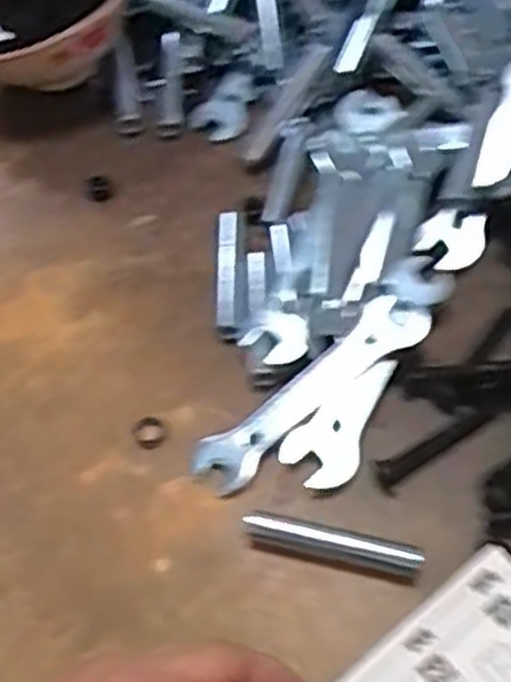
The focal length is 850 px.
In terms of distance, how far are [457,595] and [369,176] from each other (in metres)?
0.266

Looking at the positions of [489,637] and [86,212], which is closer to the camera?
[489,637]

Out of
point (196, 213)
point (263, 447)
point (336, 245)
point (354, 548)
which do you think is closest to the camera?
point (354, 548)

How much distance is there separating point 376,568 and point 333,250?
193mm

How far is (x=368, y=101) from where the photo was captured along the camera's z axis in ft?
1.945

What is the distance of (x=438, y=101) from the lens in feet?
1.966

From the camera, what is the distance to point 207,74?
2.103 feet

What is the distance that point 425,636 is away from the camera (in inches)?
15.19

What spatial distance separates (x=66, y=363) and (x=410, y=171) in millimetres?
242

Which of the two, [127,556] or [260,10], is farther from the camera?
[260,10]

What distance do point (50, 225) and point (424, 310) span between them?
25.3 centimetres

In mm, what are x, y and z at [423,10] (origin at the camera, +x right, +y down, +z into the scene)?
(121, -235, 620)

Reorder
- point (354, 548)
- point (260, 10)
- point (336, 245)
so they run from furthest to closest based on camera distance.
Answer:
point (260, 10) > point (336, 245) > point (354, 548)

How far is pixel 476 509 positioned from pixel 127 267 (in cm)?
26.6

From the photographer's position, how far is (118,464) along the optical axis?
470mm

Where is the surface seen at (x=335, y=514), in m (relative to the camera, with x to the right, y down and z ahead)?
(0.043, 0.092, 0.447)

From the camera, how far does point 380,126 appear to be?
0.576 m

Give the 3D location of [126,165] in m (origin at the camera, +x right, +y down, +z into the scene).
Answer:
(-0.088, -0.120, 0.604)

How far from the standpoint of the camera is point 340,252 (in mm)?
518

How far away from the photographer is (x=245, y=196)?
579 millimetres

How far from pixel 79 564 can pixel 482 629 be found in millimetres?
203

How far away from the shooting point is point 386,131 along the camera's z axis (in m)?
0.572

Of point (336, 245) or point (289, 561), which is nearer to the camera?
point (289, 561)
